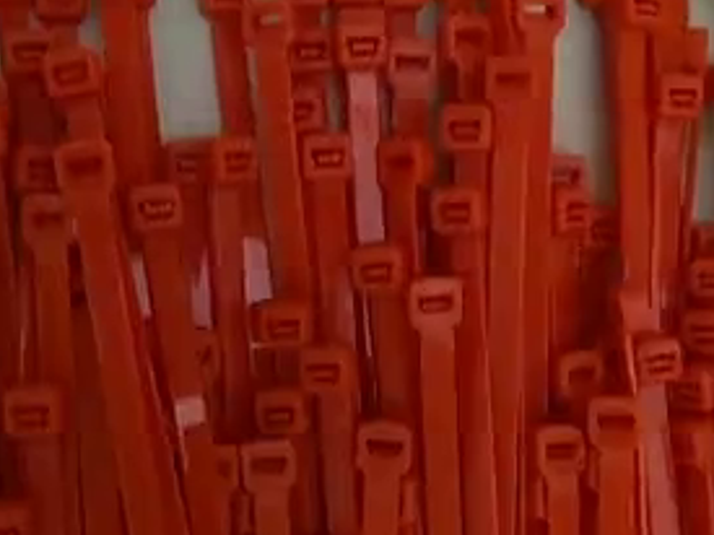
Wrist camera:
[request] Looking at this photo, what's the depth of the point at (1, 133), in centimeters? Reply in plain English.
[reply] The point at (1, 133) lies at roughly 16.1 centimeters from the camera.
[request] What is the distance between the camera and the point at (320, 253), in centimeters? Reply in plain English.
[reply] The point at (320, 253) sits 18.0 centimeters from the camera.
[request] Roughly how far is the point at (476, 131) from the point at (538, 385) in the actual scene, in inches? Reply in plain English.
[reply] The actual distance between the point at (476, 131) and the point at (538, 385) is close to 1.9 inches.
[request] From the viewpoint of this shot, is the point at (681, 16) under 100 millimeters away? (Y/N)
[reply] N.
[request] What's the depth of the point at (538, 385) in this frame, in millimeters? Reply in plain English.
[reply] The point at (538, 385) has a depth from the camera of 188 millimeters.
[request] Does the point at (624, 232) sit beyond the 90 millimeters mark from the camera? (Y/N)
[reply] Y.
